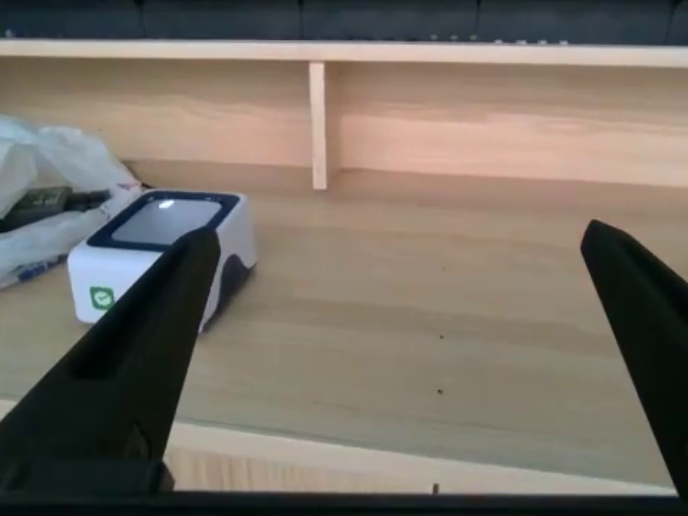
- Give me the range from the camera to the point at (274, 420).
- It's 26.6 centimetres away.
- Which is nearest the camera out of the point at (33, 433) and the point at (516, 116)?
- The point at (33, 433).
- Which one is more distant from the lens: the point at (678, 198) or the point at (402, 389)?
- I think the point at (678, 198).
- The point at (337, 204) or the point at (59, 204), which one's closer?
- Pretty sure it's the point at (59, 204).
